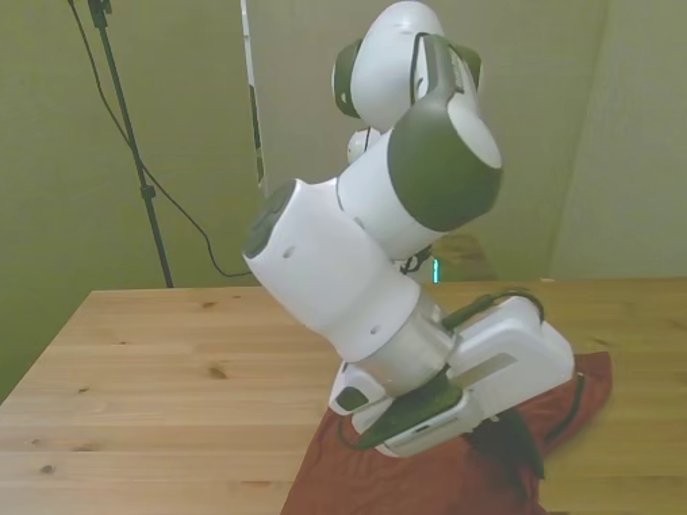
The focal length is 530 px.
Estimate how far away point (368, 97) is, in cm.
56.6
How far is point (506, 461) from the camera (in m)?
0.496
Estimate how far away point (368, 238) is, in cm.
40.0
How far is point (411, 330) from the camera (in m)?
0.403
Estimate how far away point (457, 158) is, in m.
0.383
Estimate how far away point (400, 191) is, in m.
0.405
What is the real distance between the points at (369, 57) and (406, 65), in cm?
6.8
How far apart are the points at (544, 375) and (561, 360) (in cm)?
1.9
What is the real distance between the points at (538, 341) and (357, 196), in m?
0.179
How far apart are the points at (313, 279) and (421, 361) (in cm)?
10.6
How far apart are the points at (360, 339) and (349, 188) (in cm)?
12.7
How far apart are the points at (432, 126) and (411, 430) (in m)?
0.262
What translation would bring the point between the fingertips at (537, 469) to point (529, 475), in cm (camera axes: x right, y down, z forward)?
-1.1, 0.3, -0.9
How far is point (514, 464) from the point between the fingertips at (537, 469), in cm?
3.1
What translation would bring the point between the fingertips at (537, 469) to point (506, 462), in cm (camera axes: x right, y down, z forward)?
-3.4, -0.9, -1.2
